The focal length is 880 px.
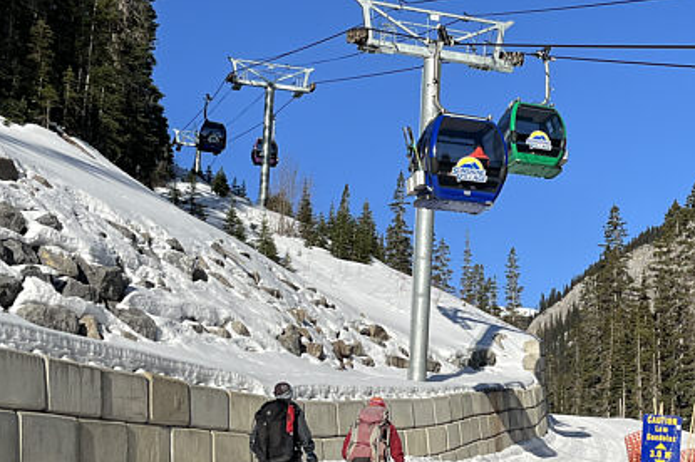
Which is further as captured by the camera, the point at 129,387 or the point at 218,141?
the point at 218,141

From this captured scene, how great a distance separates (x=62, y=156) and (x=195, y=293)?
27.0 ft

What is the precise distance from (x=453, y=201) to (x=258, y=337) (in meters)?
5.21

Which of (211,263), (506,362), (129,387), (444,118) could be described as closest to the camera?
(129,387)

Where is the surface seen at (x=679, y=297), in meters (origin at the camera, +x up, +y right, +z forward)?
(-5.40, 26.84, 67.98)

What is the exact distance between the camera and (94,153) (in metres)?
34.5

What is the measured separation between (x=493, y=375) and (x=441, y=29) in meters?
11.9

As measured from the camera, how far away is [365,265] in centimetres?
3778

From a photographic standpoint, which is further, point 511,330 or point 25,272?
point 511,330

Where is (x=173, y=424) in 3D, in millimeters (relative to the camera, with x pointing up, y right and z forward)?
(-2920, -2567, 13838)

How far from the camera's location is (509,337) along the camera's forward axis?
115 feet

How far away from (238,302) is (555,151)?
8074 mm

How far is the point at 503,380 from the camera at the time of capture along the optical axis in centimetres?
2829

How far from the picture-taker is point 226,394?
597 inches

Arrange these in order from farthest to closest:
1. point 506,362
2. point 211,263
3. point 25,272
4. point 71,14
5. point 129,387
point 71,14 → point 506,362 → point 211,263 → point 25,272 → point 129,387

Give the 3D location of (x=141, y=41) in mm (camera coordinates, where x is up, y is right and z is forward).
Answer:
(9923, -10506, 47604)

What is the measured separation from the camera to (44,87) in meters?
34.9

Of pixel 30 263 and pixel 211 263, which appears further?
pixel 211 263

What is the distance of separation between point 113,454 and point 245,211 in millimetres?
32981

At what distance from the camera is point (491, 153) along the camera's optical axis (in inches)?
731

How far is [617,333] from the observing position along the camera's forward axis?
7424cm

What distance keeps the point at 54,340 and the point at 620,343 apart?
67907 mm

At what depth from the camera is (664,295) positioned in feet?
224
